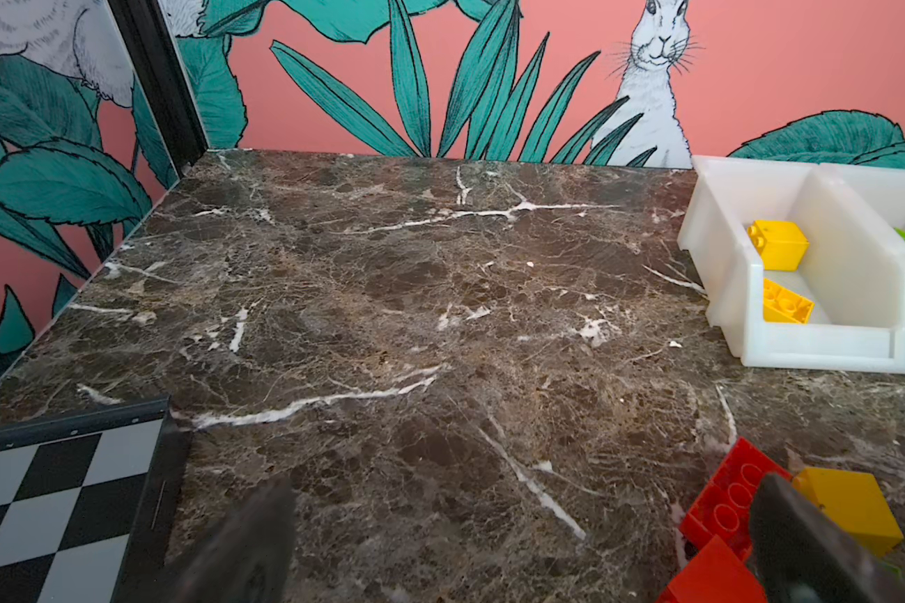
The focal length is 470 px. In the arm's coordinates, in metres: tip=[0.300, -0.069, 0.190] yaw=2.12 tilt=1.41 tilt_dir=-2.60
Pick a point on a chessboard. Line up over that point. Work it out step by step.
Chessboard: pixel (7, 539)
Spot straight below the gripper: below the image
Gap right in the image: about -0.210 m
Gap up in the image: about 0.044 m
Image right, in the arm's axes = (cos(yaw), sin(yaw)) = (cos(2.12), sin(2.12)) = (-0.522, 0.853)
Image up, in the arm's axes = (-sin(yaw), cos(yaw)) = (-0.853, -0.522)
Move = gap right * image right + gap up * image up = -0.210 * (-0.522, 0.853) + 0.044 * (-0.853, -0.522) = (0.072, -0.202) m
New position = tip + move = (0.300, -0.069) + (0.072, -0.202) = (0.372, -0.271) m
Distance to move = sqrt(0.072^2 + (-0.202)^2) = 0.214 m
Lined up to begin with (within 0.02 m)? 0.214 >= 0.02, so no
